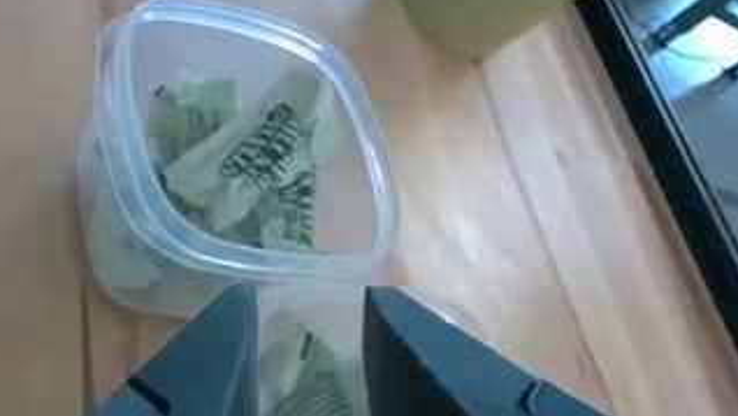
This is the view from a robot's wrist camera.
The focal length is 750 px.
[request] For the log: distance between the surface at (235, 110) and the surface at (80, 363), in cm?
[reply] 8.4 centimeters
[request] As seen in the photo, which lies farther from the camera: the surface at (646, 182) or the surface at (82, 138)?
[reply] The surface at (646, 182)
[request] What depth would a depth sensor at the camera report for the surface at (702, 122), in cm?
[reply] 294.7 centimeters
[request] From this vantage point, how far off is the surface at (715, 105), in cm?
[reply] 309.9 centimeters
[request] Does the surface at (349, 29) lie beyond 50 centimeters of the camera?
[reply] No
[request] Tell me the distance from the viewpoint to the surface at (80, 363). Measure in cm.
[reply] 19.6 centimeters
